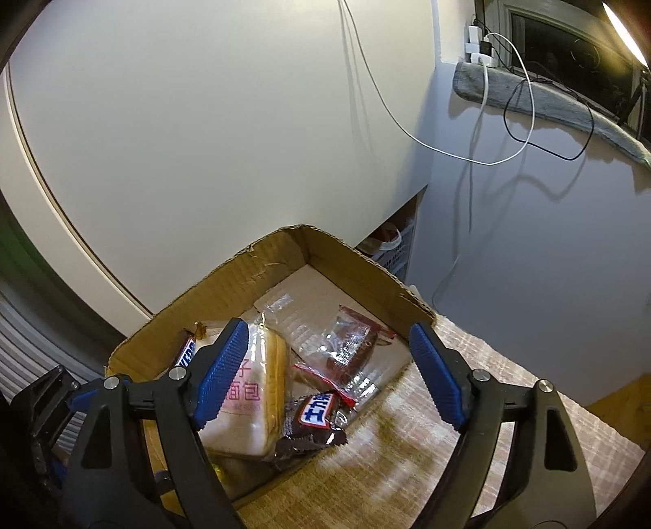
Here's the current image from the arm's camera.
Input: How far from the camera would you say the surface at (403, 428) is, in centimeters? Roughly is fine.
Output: around 16 cm
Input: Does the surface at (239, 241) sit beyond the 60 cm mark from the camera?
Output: no
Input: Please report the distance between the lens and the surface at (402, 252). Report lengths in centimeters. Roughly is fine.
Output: around 74 cm
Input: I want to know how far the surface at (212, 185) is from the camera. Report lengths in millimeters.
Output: around 224 mm
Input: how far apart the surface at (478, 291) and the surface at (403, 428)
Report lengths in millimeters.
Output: around 638 mm
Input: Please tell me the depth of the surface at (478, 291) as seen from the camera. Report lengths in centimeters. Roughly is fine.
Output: around 66 cm
